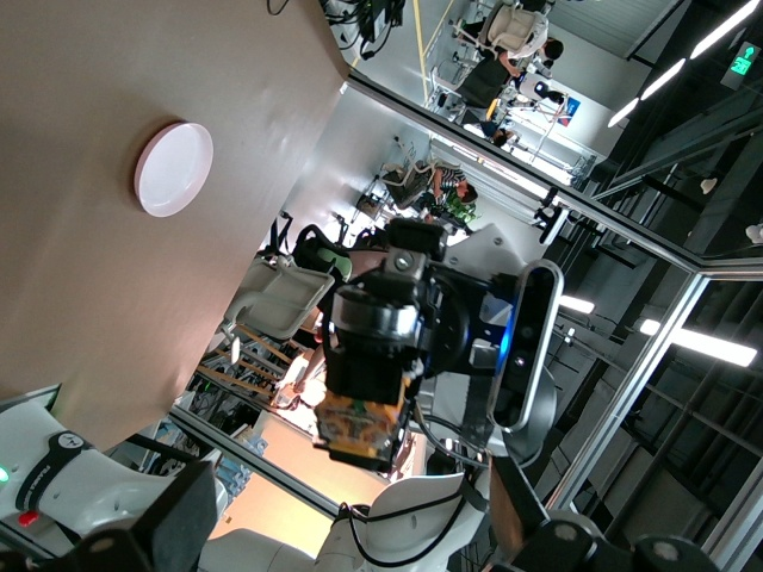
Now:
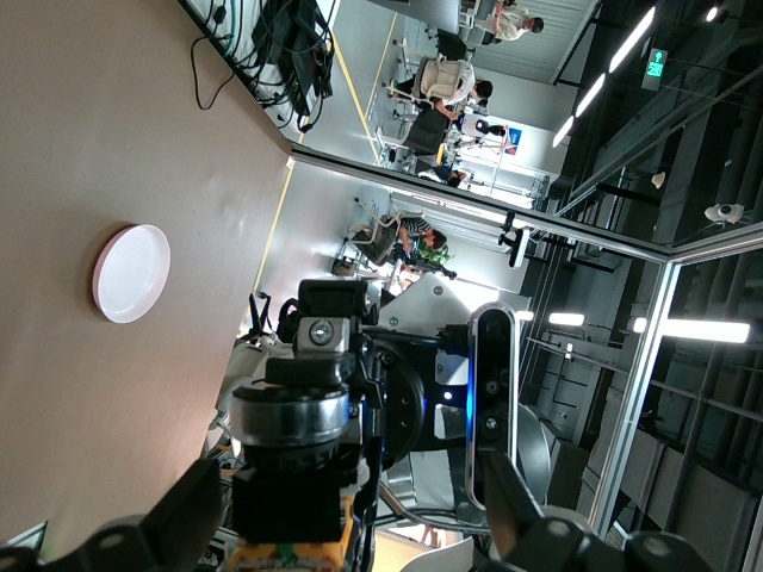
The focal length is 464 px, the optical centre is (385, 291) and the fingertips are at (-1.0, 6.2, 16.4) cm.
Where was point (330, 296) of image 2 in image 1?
[414, 234]
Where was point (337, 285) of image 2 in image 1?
[420, 226]
